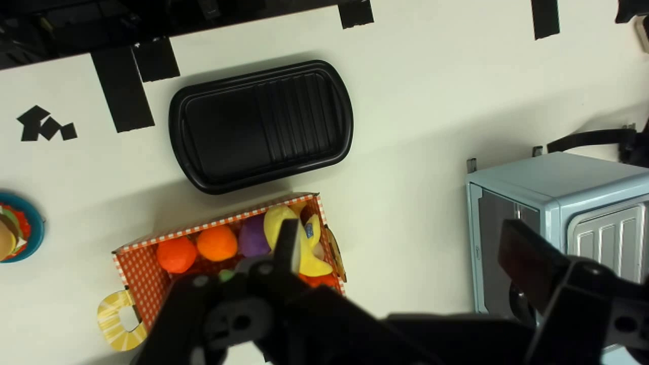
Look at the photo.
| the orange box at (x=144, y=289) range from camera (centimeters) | 48.9 |
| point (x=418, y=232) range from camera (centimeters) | 65.7 |
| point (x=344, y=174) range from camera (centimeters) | 59.8 |
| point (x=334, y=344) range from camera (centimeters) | 8.1 |
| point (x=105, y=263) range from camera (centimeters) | 53.8 |
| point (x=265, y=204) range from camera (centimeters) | 52.5 |
